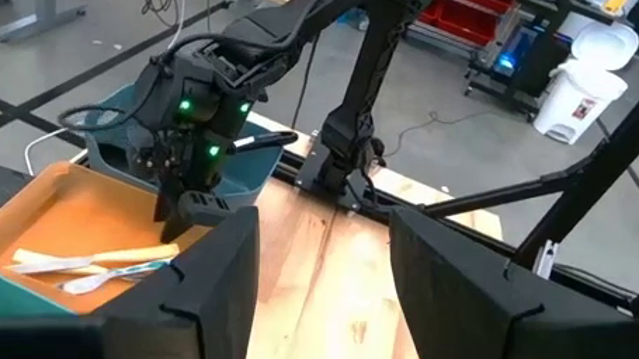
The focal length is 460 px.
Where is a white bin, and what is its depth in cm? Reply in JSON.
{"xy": [587, 86], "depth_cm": 341.3}
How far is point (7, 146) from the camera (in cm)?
193.0
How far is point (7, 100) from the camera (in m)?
2.174
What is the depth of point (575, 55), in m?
3.582
